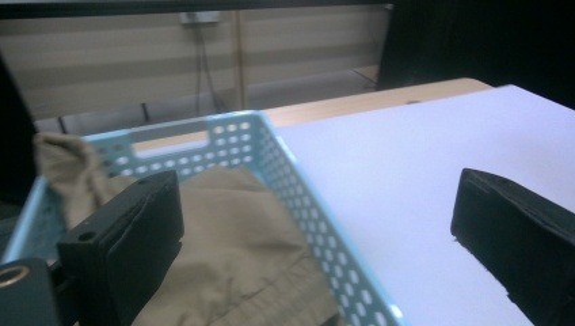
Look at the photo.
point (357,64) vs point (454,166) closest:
point (454,166)
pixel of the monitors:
No monitors in view
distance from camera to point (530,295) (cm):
6.6
